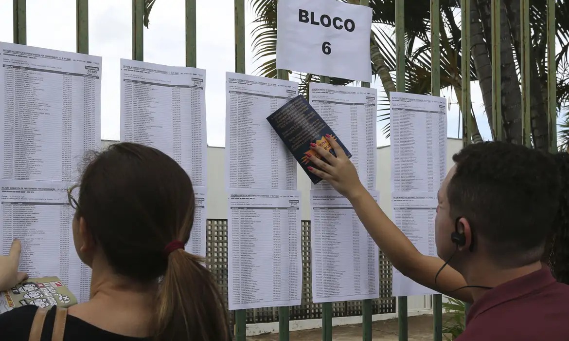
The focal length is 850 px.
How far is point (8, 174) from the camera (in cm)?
172.4
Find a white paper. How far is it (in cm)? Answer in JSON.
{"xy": [166, 112], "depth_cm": 188.3}
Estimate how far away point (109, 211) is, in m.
1.466
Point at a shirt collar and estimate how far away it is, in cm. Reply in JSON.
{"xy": [511, 291], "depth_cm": 166.5}
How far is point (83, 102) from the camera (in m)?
1.813
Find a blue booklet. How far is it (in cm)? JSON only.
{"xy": [303, 132], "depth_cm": 203.2}
